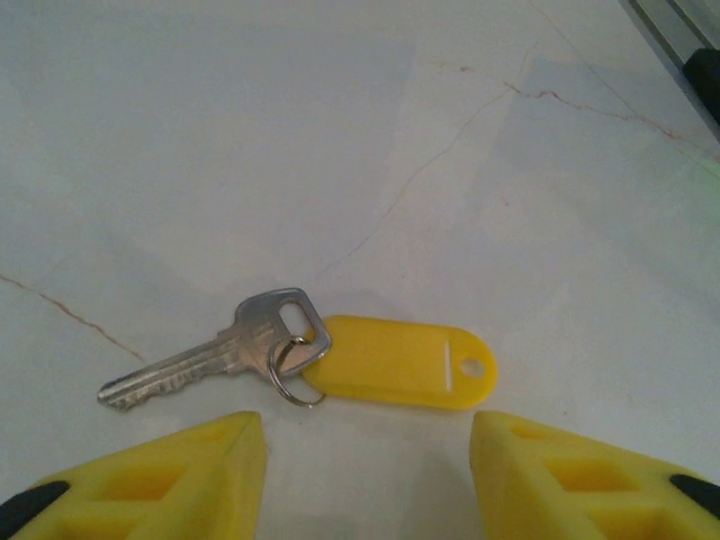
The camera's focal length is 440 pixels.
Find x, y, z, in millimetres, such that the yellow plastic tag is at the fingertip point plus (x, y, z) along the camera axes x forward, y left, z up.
(14, -3, 13)
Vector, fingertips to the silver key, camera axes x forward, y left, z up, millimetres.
(14, 31, 16)
